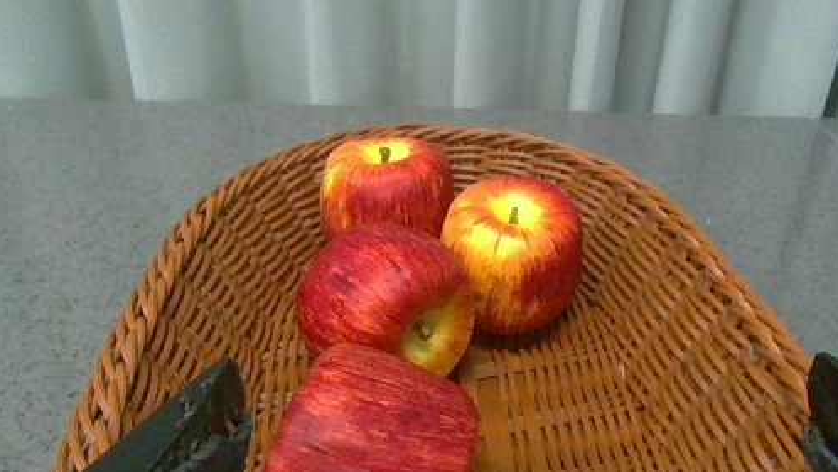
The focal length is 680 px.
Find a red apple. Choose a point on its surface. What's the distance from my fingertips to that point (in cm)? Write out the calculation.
Where the fingertips would meet: pixel (512, 366), depth ≈ 10.2 cm
Red apple: pixel (515, 231), depth ≈ 29.2 cm
Forward = object depth − fingertip depth = 29.2 − 10.2 = 19.0 cm
Right of the fingertips ≈ 1.8 cm
Down from the fingertips ≈ -1.8 cm
Distance = √(forward² + right² + down²) = √(19.0² + 1.8² + (-1.8)²) = 19.2 cm
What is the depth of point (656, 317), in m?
0.301
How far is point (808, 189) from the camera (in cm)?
49.4
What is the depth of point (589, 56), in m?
0.605
